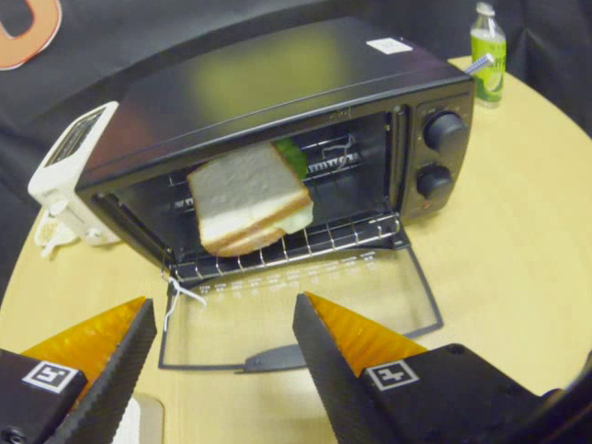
<question>The surface at (350, 200) is how far from the camera in cm?</question>
<answer>32.7 cm from the camera.</answer>
<question>What depth does the camera see the black toaster oven at (274, 97) at in cm?</question>
<answer>That's 17.8 cm.</answer>
<question>If I drew a straight line from the door handle at (274, 358) to the black toaster oven at (274, 97), how long would it be in cm?</question>
<answer>They're about 22.1 cm apart.</answer>
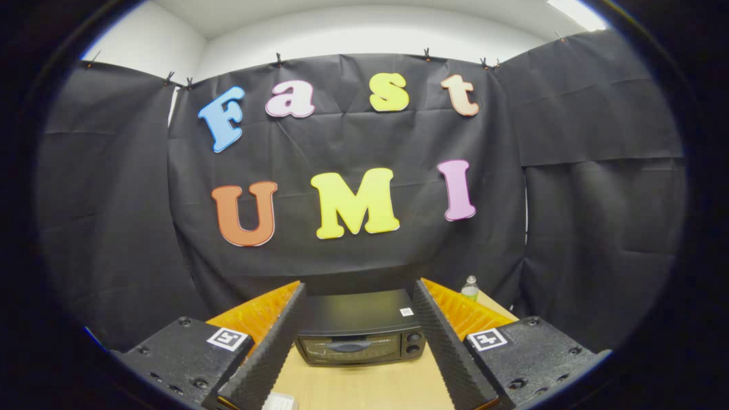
<question>The black metal toaster oven at (361, 331) is how far from the camera in cm?</question>
<answer>43.0 cm from the camera.</answer>
<question>What depth does the camera see the surface at (183, 184) at in cm?</question>
<answer>That's 78.6 cm.</answer>
<question>If I drew a straight line from the black metal toaster oven at (361, 331) to the surface at (333, 370), how long would it be in cm?</question>
<answer>They're about 18.5 cm apart.</answer>
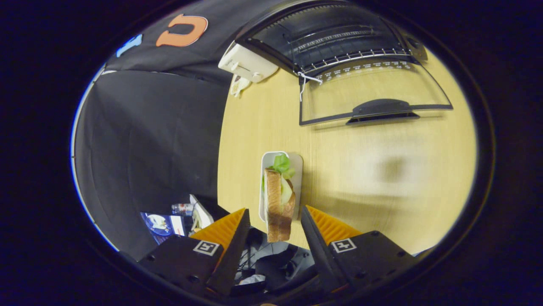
<question>The raised handle at (381, 108) is how far from the camera in cm?</question>
<answer>12.3 cm from the camera.</answer>
<question>What depth does the camera see the counter at (381, 170) at in cm?</question>
<answer>That's 14.2 cm.</answer>
<question>If I drew a straight line from the counter at (381, 170) to the raised handle at (381, 108), how long would it be in cm?</question>
<answer>They're about 9.0 cm apart.</answer>
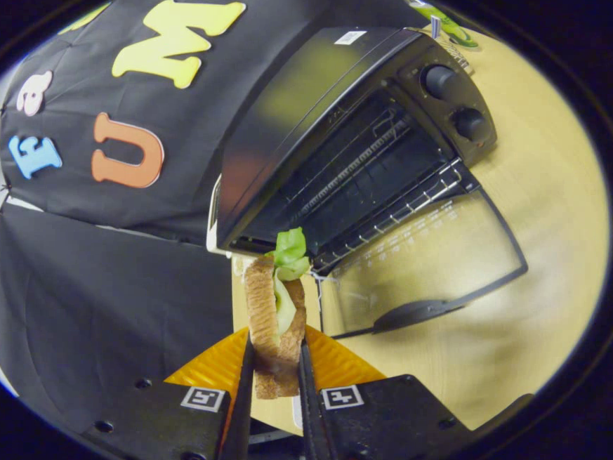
<question>The surface at (255, 225) is how far from the camera in cm?</question>
<answer>26.8 cm from the camera.</answer>
<question>What depth does the camera see the surface at (385, 391) at in cm?</question>
<answer>That's 5.8 cm.</answer>
<question>If I drew a straight line from the surface at (385, 391) to the surface at (115, 162), how long would it be in cm?</question>
<answer>They're about 86.3 cm apart.</answer>
